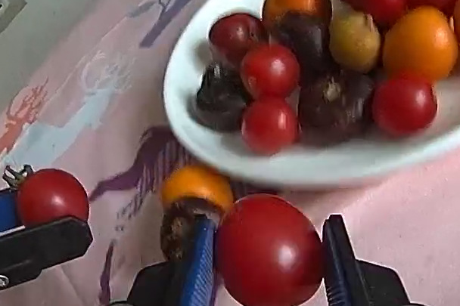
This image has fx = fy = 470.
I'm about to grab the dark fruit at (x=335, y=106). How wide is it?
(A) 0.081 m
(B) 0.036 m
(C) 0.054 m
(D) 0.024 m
B
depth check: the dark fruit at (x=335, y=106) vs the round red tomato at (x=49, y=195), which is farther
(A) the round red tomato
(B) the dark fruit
B
